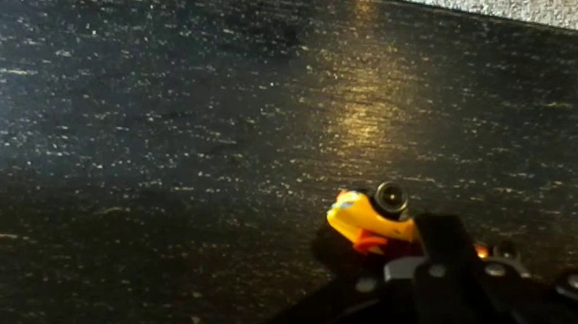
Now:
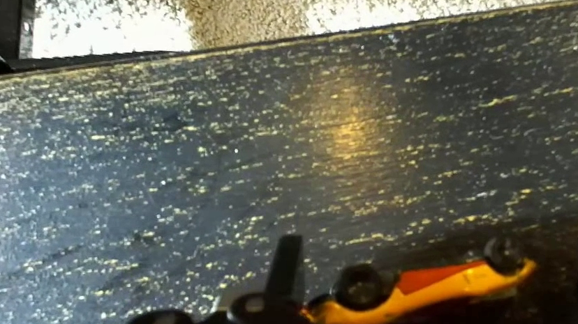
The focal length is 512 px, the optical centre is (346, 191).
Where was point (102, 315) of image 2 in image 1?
[199, 173]
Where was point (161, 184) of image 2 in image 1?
[270, 85]
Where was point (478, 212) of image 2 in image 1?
[515, 187]
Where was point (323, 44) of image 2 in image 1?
[427, 14]
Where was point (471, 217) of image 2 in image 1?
[509, 189]
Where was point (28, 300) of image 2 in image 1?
[144, 143]
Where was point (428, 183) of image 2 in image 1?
[482, 152]
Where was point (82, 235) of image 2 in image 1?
[198, 106]
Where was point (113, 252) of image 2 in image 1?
[219, 127]
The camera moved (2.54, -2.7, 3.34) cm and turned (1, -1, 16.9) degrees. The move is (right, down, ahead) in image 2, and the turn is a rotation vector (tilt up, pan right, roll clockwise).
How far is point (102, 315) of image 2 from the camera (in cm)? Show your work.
In image 1: (199, 173)
Lens distortion: small
With the camera's turn undone = (199, 173) rotated by (-1, 1, -16.9) degrees = (211, 224)
Parallax in x = 211 - 102 = 109 px
Pixels from centre = 211 - 346 = -135 px
Depth = (focal length * move right - pixels from centre * move ahead) / parallax = (512 * 2.54 - (-135) * 3.34) / 109 = (1300.48 - (-450.9)) / 109 = 1751.38 / 109 = 16.1 cm
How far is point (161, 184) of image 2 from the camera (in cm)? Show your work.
In image 1: (270, 85)
Lens distortion: small
With the camera's turn undone = (270, 85) rotated by (-1, 1, -16.9) degrees = (253, 120)
Parallax in x = 253 - 161 = 92 px
Pixels from centre = 253 - 346 = -93 px
Depth = (focal length * move right - pixels from centre * move ahead) / parallax = (512 * 2.54 - (-93) * 3.34) / 92 = (1300.48 - (-310.62)) / 92 = 1611.1 / 92 = 17.5 cm
